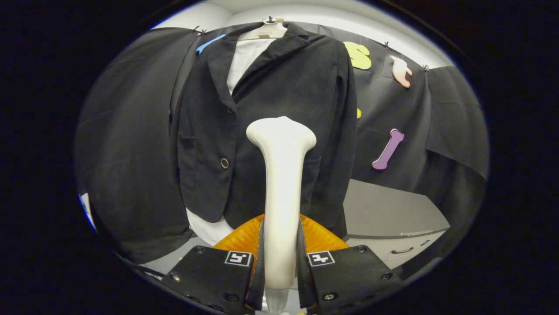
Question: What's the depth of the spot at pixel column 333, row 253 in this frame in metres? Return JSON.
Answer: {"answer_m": 0.061}

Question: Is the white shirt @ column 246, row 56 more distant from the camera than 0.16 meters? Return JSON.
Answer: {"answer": true}

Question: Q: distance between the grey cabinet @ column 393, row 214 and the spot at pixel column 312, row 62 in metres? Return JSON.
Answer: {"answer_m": 0.454}

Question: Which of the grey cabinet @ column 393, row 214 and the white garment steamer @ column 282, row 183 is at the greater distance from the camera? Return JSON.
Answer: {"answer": "grey cabinet"}

